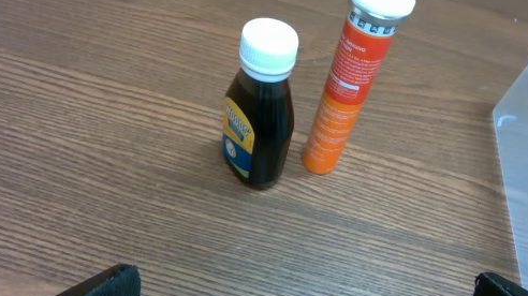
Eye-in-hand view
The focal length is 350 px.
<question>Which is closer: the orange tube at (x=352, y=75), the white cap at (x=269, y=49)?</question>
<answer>the white cap</answer>
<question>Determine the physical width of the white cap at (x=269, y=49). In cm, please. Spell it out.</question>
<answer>three centimetres</answer>
